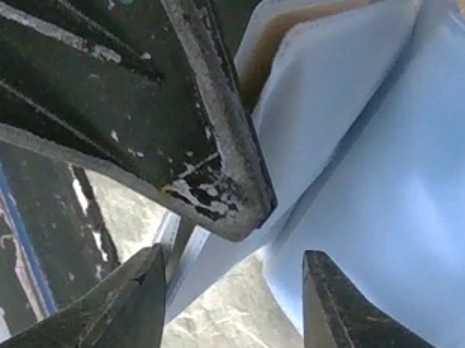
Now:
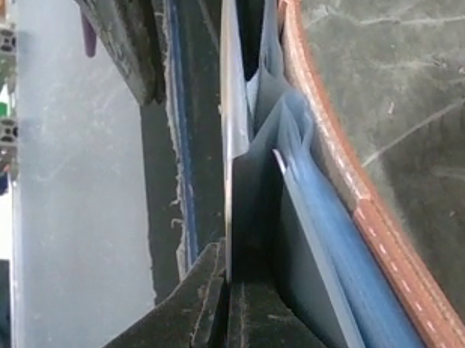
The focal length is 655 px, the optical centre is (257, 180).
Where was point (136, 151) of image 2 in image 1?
out of view
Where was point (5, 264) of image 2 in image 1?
out of view
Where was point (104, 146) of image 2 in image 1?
out of view
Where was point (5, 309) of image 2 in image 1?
out of view
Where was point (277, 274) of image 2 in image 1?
moved
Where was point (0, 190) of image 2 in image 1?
out of view
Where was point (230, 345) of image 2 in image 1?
on the gripper
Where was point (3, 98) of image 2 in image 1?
out of view
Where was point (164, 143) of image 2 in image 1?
out of view
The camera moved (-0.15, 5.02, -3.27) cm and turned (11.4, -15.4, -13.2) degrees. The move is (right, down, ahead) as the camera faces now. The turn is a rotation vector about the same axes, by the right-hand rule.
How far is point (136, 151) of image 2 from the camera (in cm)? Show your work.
In image 1: out of view, so can't triangulate
Depth by eye ≈ 42.9 cm
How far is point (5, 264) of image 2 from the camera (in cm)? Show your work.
In image 1: out of view, so can't triangulate
Depth by eye ≈ 107.3 cm
